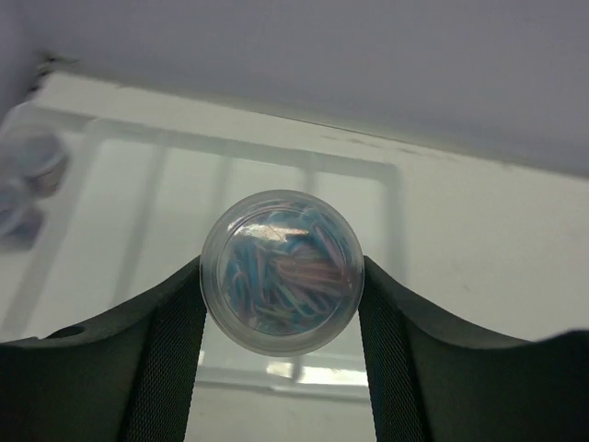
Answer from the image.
foreground pick, pixel (x=260, y=259) vs pixel (x=121, y=401): pixel (x=121, y=401)
pixel (x=489, y=267) depth from viewpoint (centimetres): 45
the round pot located at (x=282, y=273) depth value (centimetres): 12
straight-line distance pixel (x=367, y=189) to the round pot located at (x=282, y=273) (centimetres): 37
pixel (x=367, y=402) distance from lens (centimetres): 36
distance from camera to pixel (x=278, y=54) (centimetres): 46
pixel (x=367, y=189) z-depth (centimetres): 47
pixel (x=409, y=347) camera range (centimetres): 8
